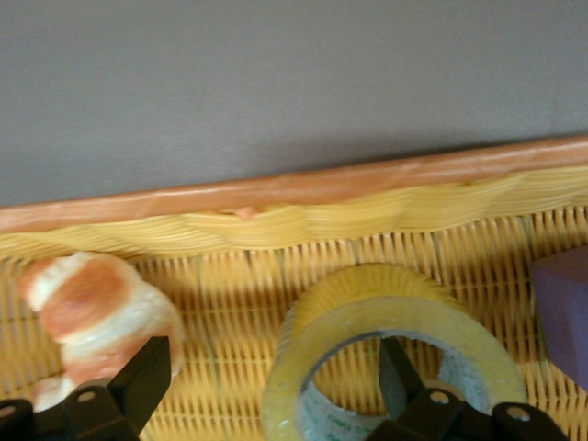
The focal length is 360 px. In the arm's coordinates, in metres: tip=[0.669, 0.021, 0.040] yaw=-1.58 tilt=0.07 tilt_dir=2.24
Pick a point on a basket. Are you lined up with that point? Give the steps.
Basket: at (464, 218)
Spot straight below the gripper: (274, 359)
Error right in the picture ~ 0.094 m
Error up in the picture ~ 0.061 m
Picture right, in the arm's axes = (cos(yaw), sin(yaw)) = (cos(-1.58), sin(-1.58)) = (-0.009, -1.000)
Picture up, in the arm's axes = (-sin(yaw), cos(yaw)) = (1.000, -0.009)
Move = error right * picture right + error up * picture up = 0.094 * (-0.009, -1.000) + 0.061 * (1.000, -0.009) = (0.060, -0.095) m
Target = tip + move = (0.669, 0.021) + (0.060, -0.095) = (0.729, -0.074) m
Distance to move = sqrt(0.060**2 + (-0.095)**2) = 0.112 m
Lined up (within 0.02 m)? 0.112 >= 0.02, so no
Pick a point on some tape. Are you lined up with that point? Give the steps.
Tape: at (362, 302)
Spot straight below the gripper: (274, 359)
Error right in the picture ~ 0.039 m
Error up in the picture ~ 0.031 m
Picture right, in the arm's axes = (cos(yaw), sin(yaw)) = (cos(-1.58), sin(-1.58)) = (-0.009, -1.000)
Picture up, in the arm's axes = (-sin(yaw), cos(yaw)) = (1.000, -0.009)
Move = error right * picture right + error up * picture up = 0.039 * (-0.009, -1.000) + 0.031 * (1.000, -0.009) = (0.031, -0.039) m
Target = tip + move = (0.669, 0.021) + (0.031, -0.039) = (0.700, -0.018) m
Distance to move = sqrt(0.031**2 + (-0.039)**2) = 0.050 m
Lined up (within 0.02 m)? 0.050 >= 0.02, so no
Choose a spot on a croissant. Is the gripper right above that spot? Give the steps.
Croissant: at (90, 299)
Spot straight below the gripper: (274, 359)
Error right in the picture ~ -0.082 m
Error up in the picture ~ 0.030 m
Picture right, in the arm's axes = (cos(yaw), sin(yaw)) = (cos(-1.58), sin(-1.58)) = (-0.009, -1.000)
Picture up, in the arm's axes = (-sin(yaw), cos(yaw)) = (1.000, -0.009)
Move = error right * picture right + error up * picture up = -0.082 * (-0.009, -1.000) + 0.030 * (1.000, -0.009) = (0.031, 0.082) m
Target = tip + move = (0.669, 0.021) + (0.031, 0.082) = (0.700, 0.103) m
Distance to move = sqrt(0.031**2 + 0.082**2) = 0.088 m
Lined up (within 0.02 m)? 0.088 >= 0.02, so no
